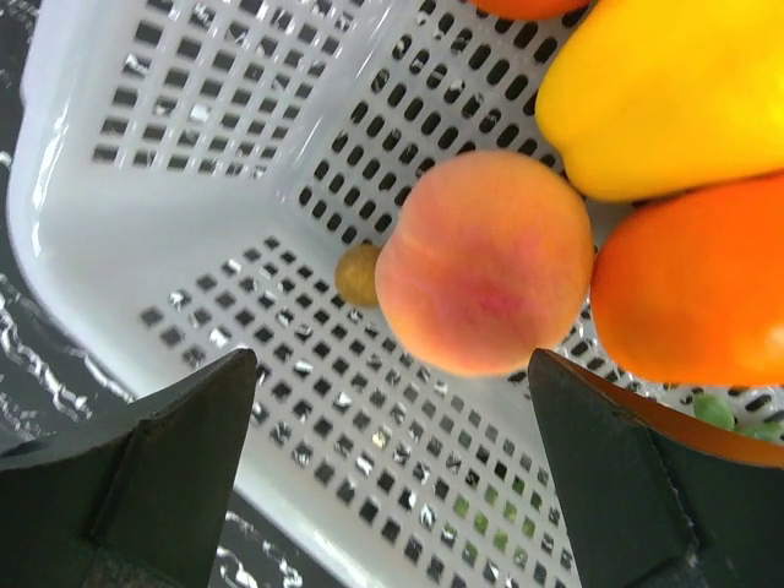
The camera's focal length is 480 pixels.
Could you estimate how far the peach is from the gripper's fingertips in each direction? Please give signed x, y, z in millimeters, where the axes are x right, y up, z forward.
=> (29, 31, 1)
